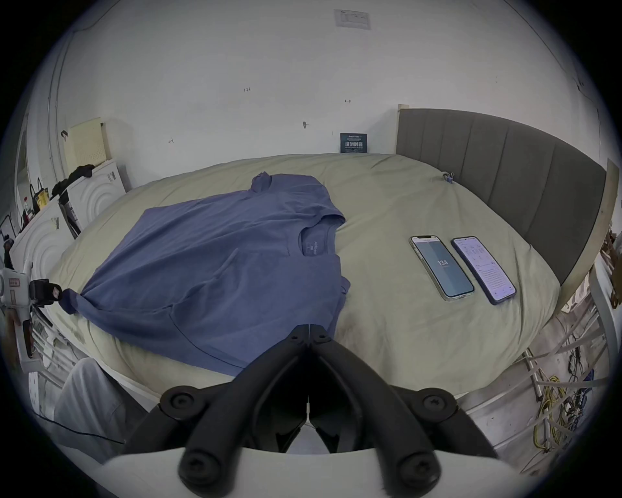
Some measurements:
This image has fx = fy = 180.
Q: For this image, is the spot at pixel (362,349) less than 30 centimetres away from the camera?
A: Yes.
Q: For this image, is the spot at pixel (377,145) less than 58 centimetres away from the camera?
A: No.
Q: For this image, is the spot at pixel (238,120) less than 50 centimetres away from the camera?
A: No.
Q: For this image, is the spot at pixel (413,256) less than 50 centimetres away from the camera?
A: Yes.
